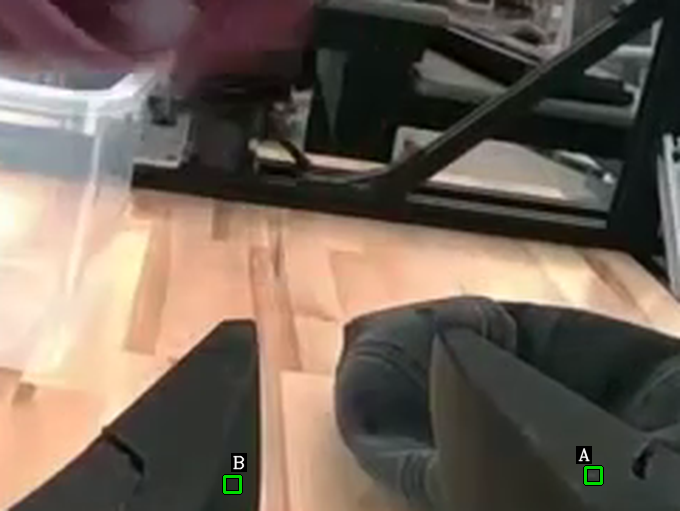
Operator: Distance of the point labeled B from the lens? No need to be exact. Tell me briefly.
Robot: Approximately 0.08 m.
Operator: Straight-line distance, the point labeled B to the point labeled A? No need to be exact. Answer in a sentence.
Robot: That's roughly 0.03 m.
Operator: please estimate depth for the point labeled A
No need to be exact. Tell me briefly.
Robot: 0.07 m.
